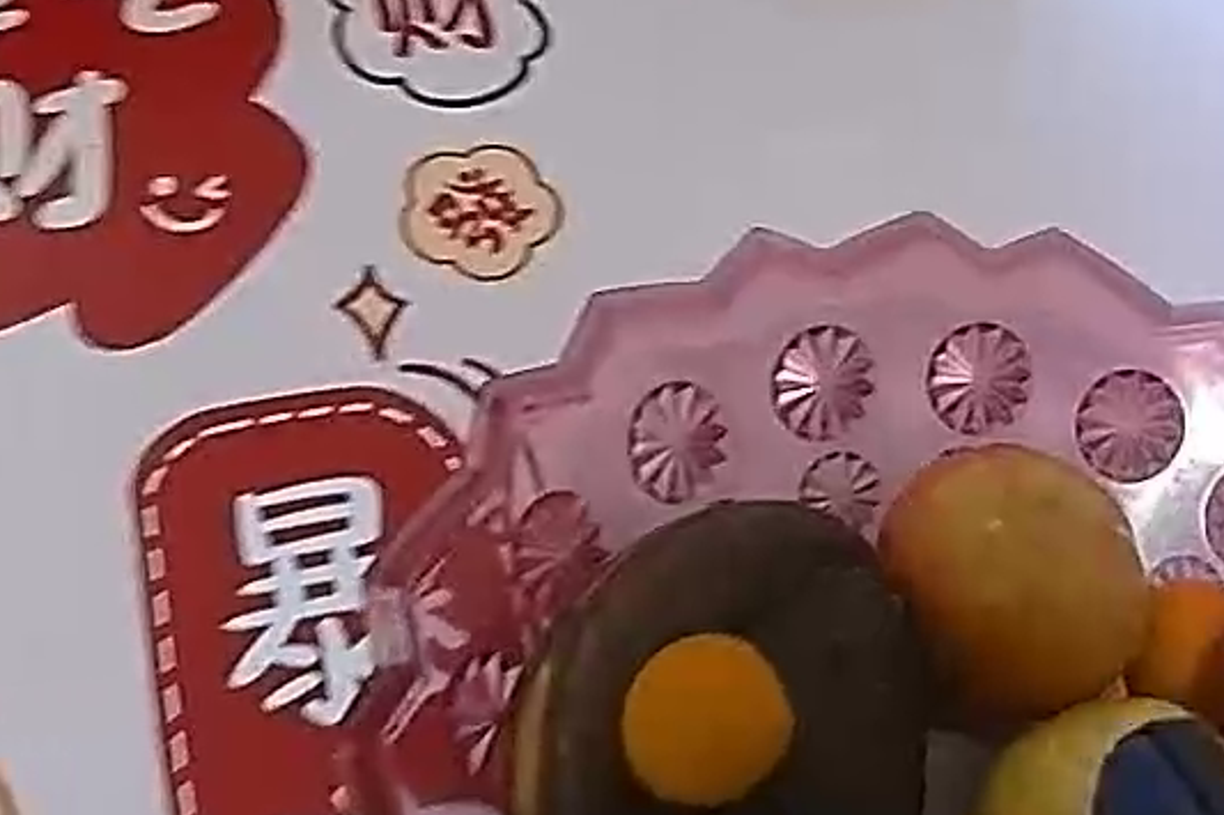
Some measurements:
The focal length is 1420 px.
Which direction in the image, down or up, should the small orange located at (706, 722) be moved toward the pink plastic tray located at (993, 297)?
up
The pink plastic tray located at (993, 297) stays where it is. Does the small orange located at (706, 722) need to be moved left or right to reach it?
right
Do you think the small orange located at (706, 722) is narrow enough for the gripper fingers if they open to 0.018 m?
no
